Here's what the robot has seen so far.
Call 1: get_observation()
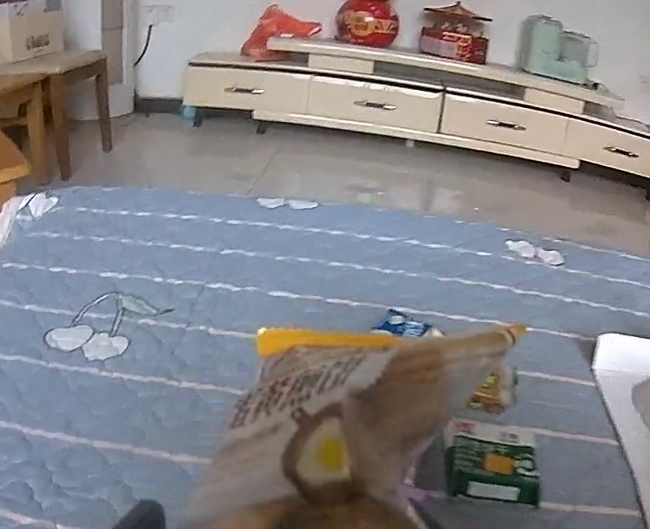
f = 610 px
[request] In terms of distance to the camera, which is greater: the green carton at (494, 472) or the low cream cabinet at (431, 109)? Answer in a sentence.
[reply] It would be the low cream cabinet.
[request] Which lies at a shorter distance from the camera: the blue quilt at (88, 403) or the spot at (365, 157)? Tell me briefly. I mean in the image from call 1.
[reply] The blue quilt at (88, 403), by the look of it.
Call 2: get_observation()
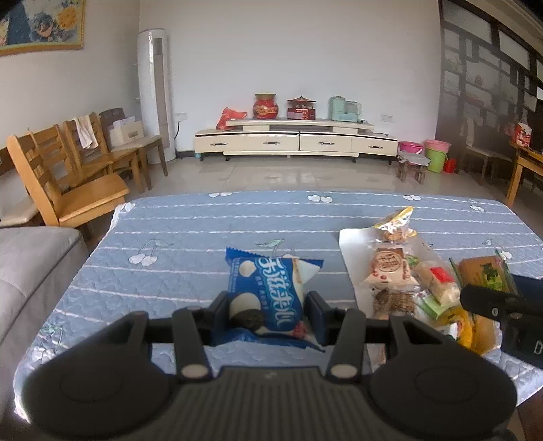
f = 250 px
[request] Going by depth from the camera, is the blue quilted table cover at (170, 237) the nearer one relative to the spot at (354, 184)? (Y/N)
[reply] Y
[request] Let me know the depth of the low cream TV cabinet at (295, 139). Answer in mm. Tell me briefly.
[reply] 2509 mm, roughly.
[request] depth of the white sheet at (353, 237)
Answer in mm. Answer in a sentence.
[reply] It's about 468 mm away.
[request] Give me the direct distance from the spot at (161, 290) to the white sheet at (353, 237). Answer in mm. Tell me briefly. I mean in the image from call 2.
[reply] Approximately 355 mm.
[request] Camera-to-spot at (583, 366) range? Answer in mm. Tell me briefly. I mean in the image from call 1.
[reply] 438 mm or so.
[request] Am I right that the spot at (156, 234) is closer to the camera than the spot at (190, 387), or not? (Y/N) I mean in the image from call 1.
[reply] N
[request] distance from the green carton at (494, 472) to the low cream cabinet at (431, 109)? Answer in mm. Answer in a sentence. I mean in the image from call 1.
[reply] My estimate is 2441 mm.
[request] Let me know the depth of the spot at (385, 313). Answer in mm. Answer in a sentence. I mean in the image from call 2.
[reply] I'd say 288 mm.
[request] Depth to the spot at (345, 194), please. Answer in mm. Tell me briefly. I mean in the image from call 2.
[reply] 666 mm.
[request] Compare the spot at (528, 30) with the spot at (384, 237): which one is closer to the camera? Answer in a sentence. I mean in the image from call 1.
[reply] The spot at (384, 237) is closest.
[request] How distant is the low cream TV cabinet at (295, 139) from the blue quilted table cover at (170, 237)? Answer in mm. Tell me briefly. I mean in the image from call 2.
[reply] About 2310 mm apart.
